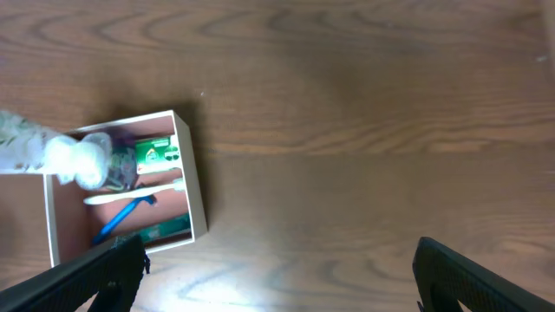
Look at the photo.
Question: What's the camera's distance to the spot at (x=204, y=140)? A rough figure will do.
Answer: Estimated at 0.50 m.

Question: dist the spot at (x=289, y=222) to the spot at (x=153, y=265)? A rough figure will do.
Answer: My estimate is 0.24 m.

Question: How much distance separates the camera from the spot at (x=153, y=265)? A rough figure will do.
Answer: About 0.46 m.

